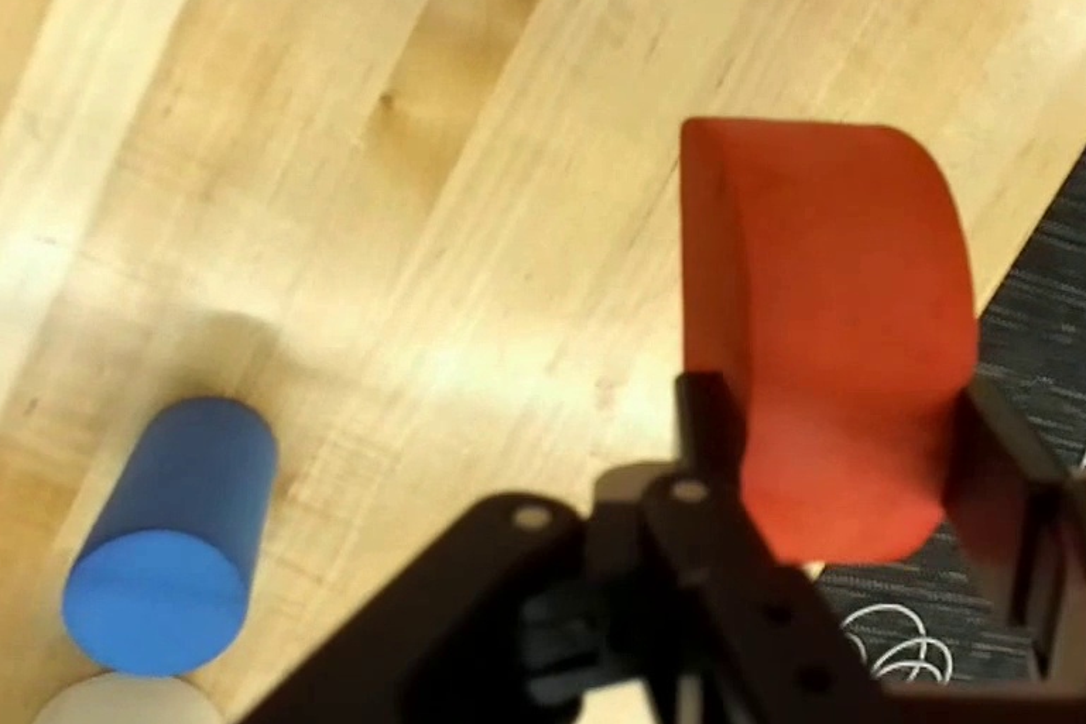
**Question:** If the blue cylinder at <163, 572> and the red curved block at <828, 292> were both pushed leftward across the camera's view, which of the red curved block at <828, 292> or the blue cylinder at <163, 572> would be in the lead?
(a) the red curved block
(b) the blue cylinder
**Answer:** b

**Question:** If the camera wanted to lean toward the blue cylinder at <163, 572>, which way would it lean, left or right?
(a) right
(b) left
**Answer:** b

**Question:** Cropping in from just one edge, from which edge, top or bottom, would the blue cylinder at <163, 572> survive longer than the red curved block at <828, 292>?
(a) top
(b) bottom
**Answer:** a

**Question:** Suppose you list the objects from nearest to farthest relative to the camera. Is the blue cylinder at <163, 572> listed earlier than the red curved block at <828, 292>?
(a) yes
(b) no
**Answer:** b

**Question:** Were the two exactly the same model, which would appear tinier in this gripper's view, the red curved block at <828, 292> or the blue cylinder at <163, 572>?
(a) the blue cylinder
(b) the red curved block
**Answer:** a

